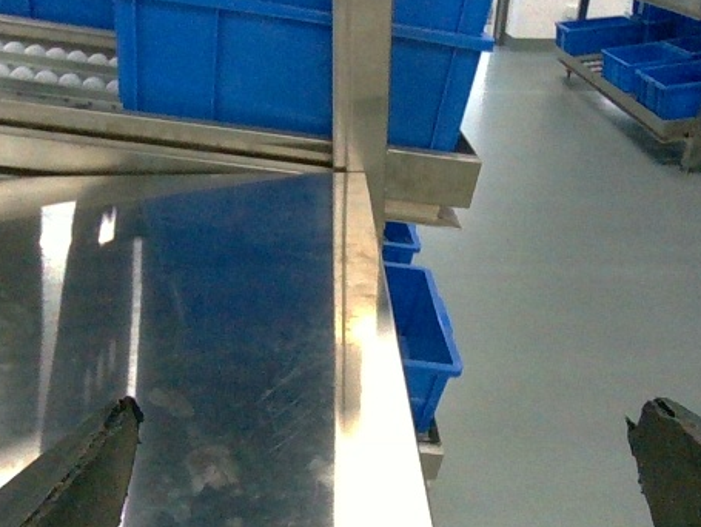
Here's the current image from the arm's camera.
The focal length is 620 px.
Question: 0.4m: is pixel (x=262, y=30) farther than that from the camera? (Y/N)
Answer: Y

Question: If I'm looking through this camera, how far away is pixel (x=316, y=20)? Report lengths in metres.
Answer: 0.738m

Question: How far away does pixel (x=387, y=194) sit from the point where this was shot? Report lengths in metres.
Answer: 0.833m

